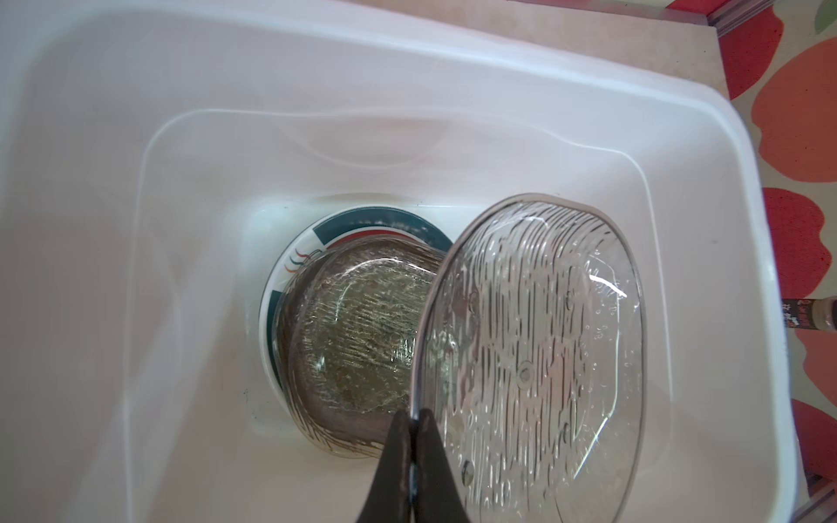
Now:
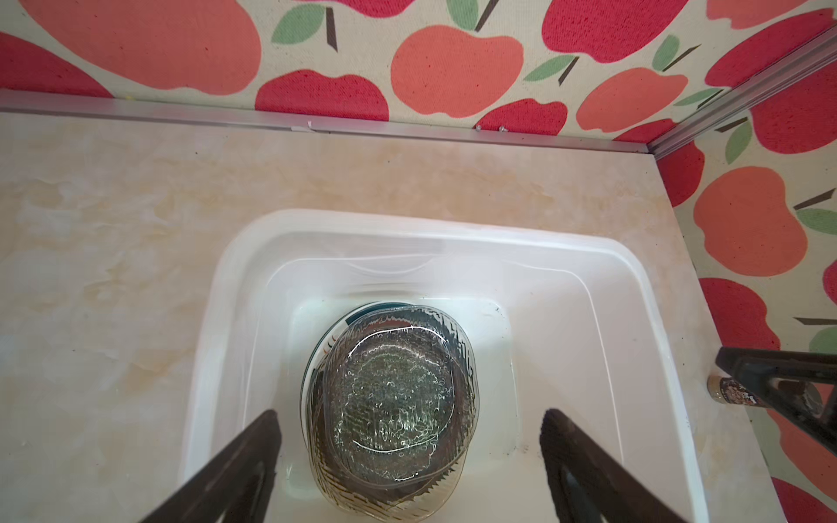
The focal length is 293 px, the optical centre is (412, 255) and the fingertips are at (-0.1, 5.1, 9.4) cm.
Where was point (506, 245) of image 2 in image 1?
[544, 88]
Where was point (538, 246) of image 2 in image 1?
[595, 92]
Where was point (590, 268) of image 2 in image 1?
[661, 139]
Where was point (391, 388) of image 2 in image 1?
[385, 308]
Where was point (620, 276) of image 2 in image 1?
[707, 149]
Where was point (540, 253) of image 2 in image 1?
[593, 110]
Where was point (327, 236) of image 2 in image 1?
[235, 40]
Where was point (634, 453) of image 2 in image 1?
[688, 396]
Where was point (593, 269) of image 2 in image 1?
[667, 140]
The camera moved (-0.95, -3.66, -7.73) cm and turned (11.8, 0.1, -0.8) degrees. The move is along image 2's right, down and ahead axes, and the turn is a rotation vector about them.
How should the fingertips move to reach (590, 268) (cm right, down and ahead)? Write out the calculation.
Same point in image 1: (661, 139)
Lens distortion: small, but non-square pixels can throw off triangulation
Depth ≈ 26.7 cm
Right of the camera = (x - centre x) · depth / focal length = (590 - 412) · 26.7 / 293 = 16.2 cm
Down from the camera = (y - centre y) · depth / focal length = (268 - 255) · 26.7 / 293 = 1.2 cm
Offset = (right, down, depth) - fingertips = (16.2, 1.2, 26.7) - (-0.1, 5.1, 9.4) = (16.3, -3.9, 17.3) cm
Between the fingers? no
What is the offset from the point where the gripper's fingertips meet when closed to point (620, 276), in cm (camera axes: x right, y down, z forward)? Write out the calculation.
Same point in image 1: (707, 149)
Lens distortion: small
With the camera's turn undone = (707, 149) rotated by (-11.8, -0.1, 0.8) degrees = (693, 217)
Parallax in x = 693 - 620 = 73 px
Pixels from centre = 693 - 412 = 281 px
Depth = (focal length · move right - pixels from centre · move ahead) / parallax = (293 · (-0.95) - 281 · (-7.73)) / 73 = (-278.35 - (-2172.13)) / 73 = 1893.78 / 73 = 25.9 cm
Right of the camera = (x - centre x) · depth / focal length = (620 - 412) · 25.9 / 293 = 18.4 cm
Down from the camera = (y - centre y) · depth / focal length = (276 - 255) · 25.9 / 293 = 1.9 cm
Offset = (right, down, depth) - fingertips = (18.4, 1.9, 25.9) - (-0.1, 5.1, 9.4) = (18.5, -3.2, 16.5) cm
Between the fingers? no
